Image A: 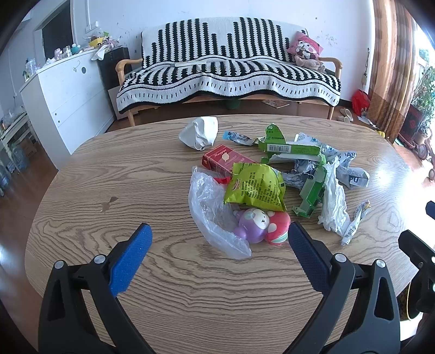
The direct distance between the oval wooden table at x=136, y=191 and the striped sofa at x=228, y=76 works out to 905 mm.
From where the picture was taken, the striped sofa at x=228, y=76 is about 891 mm away.
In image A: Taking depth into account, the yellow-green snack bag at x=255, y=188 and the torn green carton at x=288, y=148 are 105 mm apart.
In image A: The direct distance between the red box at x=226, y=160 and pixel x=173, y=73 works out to 925 mm.
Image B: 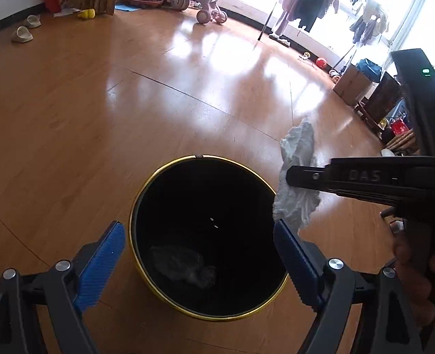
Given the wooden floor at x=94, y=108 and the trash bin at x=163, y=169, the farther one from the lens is the wooden floor.
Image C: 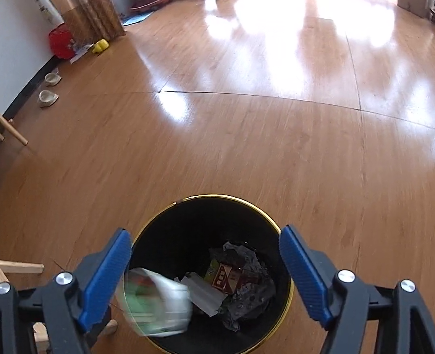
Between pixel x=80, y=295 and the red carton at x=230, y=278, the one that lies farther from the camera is the red carton at x=230, y=278.
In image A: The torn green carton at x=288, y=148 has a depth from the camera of 260 mm.
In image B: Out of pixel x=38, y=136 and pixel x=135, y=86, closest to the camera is pixel x=38, y=136.
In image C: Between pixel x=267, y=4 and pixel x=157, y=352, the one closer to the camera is pixel x=157, y=352.
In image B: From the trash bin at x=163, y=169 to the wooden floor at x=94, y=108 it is 543 mm.
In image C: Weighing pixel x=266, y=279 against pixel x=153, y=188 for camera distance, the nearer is pixel x=266, y=279.
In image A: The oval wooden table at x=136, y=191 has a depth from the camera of 284 mm.
